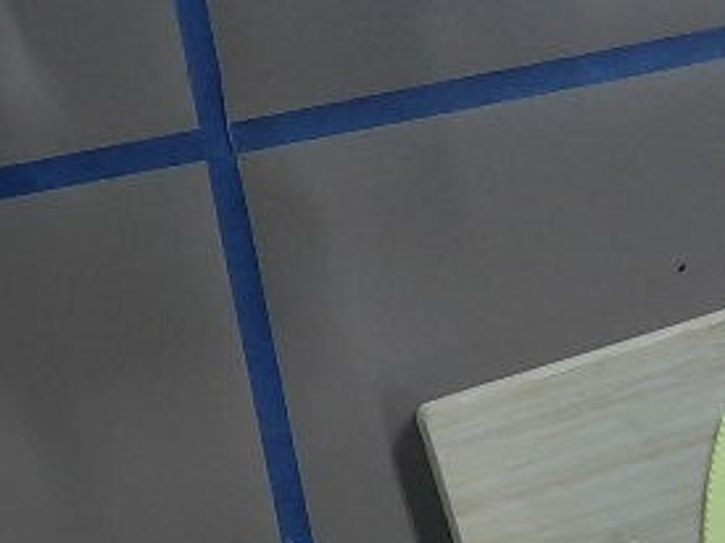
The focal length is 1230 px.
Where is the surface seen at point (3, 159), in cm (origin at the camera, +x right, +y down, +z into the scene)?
(-11.4, -3.5, 39.3)

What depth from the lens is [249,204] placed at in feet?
1.294

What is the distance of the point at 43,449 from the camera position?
386mm

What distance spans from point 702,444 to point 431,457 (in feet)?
0.278

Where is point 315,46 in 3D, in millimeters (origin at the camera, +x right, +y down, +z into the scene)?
(-15, -71, 399)

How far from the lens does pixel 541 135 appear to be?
1.310 ft

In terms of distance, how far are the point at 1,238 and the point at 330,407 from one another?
0.118 m

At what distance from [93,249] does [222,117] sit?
0.059 meters

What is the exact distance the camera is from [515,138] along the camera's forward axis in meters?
0.399

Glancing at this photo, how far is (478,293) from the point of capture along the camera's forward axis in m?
0.395

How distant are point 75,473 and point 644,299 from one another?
0.190 metres

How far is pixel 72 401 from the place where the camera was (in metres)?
0.387

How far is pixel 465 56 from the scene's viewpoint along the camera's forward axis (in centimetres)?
40.0

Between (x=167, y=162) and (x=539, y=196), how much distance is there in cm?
11.9

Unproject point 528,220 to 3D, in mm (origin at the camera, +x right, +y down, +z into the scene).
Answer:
(53, -16, 397)

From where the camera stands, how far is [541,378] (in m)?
0.383

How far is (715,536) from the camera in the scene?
0.380 metres

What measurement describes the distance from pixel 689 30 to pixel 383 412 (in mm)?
156
